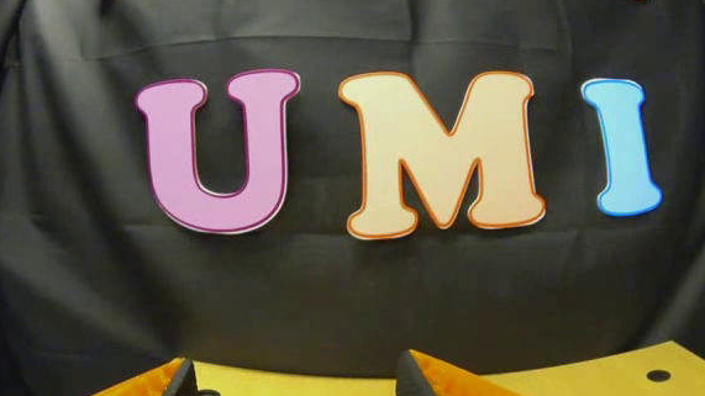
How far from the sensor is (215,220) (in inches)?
24.22

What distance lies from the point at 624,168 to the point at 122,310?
0.983 metres

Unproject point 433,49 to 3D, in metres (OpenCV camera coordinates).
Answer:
(0.140, -0.272, 0.599)

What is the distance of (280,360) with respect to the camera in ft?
2.120

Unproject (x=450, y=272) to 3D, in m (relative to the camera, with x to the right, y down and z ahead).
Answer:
(0.163, 0.138, 0.631)

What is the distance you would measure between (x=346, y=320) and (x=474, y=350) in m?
0.248

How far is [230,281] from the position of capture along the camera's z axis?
627 mm

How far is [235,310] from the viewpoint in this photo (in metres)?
0.632

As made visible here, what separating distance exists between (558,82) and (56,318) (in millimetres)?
1047

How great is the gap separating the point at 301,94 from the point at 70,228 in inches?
20.62

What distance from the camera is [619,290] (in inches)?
25.02

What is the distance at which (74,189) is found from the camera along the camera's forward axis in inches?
24.12

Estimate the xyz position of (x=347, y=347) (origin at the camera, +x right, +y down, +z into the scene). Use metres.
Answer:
(-0.002, 0.295, 0.644)

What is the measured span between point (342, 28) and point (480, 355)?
69.1cm

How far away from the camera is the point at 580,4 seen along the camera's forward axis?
0.598 metres

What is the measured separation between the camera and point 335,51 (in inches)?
23.60

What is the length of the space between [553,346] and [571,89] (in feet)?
1.763

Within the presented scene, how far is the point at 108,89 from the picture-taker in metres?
0.602
